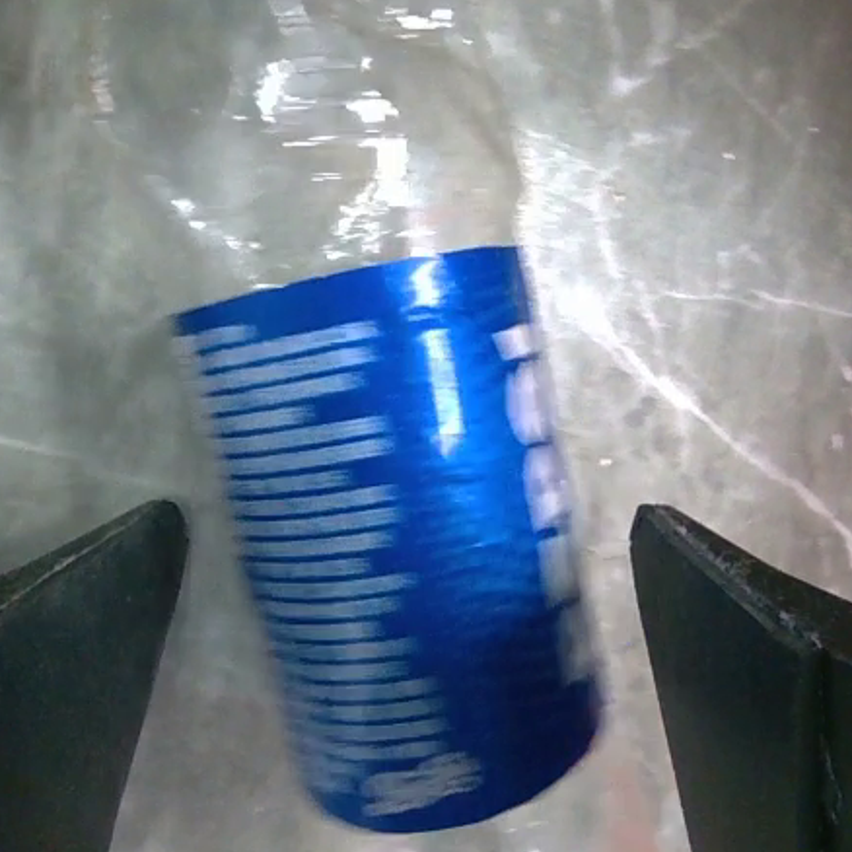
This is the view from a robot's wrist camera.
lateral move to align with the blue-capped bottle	0.3 cm left.
